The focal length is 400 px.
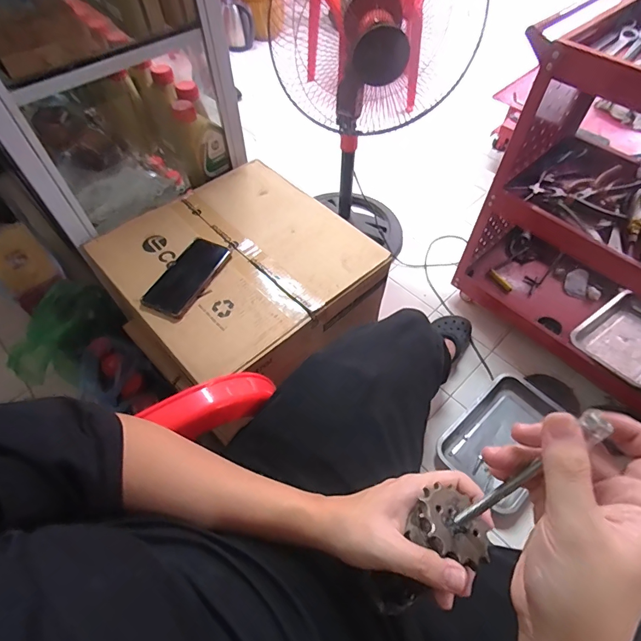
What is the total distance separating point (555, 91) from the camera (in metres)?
0.864

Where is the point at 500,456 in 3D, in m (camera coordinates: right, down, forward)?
(0.109, 0.082, 0.242)

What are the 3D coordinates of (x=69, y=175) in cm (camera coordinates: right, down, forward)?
(-56.6, -32.7, 90.3)

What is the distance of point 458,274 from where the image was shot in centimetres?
117.8

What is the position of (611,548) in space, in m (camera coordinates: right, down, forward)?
(0.134, 0.105, 0.184)

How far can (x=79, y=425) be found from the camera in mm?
312

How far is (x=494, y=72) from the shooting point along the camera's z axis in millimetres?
1993

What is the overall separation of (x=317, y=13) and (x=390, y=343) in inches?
80.46

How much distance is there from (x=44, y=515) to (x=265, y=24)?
109.47 inches

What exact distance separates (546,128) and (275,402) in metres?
0.951

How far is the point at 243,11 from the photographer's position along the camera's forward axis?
2.279 metres

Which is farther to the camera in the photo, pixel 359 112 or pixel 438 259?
pixel 438 259

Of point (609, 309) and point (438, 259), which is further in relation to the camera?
point (438, 259)

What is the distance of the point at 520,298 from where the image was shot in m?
1.216

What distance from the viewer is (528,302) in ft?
3.976

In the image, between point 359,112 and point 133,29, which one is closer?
point 133,29

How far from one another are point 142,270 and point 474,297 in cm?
95.9

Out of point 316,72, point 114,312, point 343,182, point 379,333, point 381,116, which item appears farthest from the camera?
point 316,72

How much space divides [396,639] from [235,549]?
0.155m

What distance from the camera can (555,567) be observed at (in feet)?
0.641

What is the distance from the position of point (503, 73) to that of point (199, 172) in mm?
1903

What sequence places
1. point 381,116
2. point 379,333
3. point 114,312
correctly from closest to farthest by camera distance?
point 379,333 < point 114,312 < point 381,116

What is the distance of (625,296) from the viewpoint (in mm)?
1169
